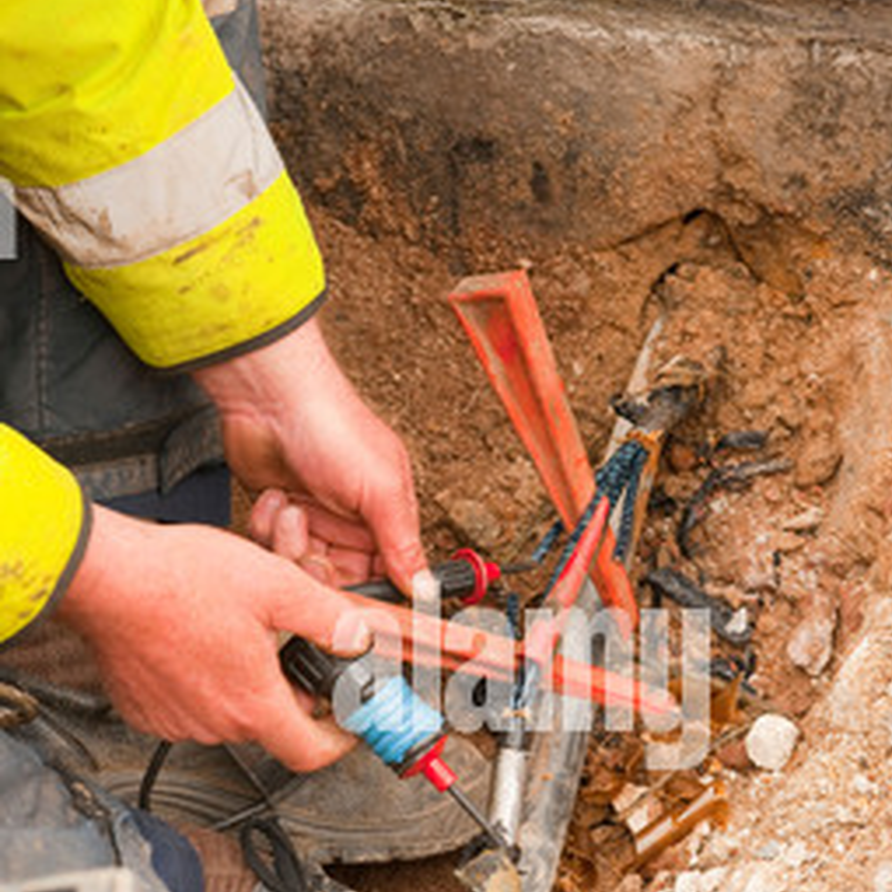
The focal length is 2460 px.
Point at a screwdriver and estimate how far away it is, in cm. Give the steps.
Location: (383, 718)
Edges: (292, 638), (508, 844)
Span in pixels = sqrt((508 - 292)^2 + (844 - 638)^2) = 298 px
True span: about 16.9 cm
Depth = focal length * true span / span in pixels = 2460 * 16.9 / 298 = 139.5 cm
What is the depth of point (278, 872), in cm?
154.5
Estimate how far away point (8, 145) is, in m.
1.388
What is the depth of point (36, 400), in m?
1.497
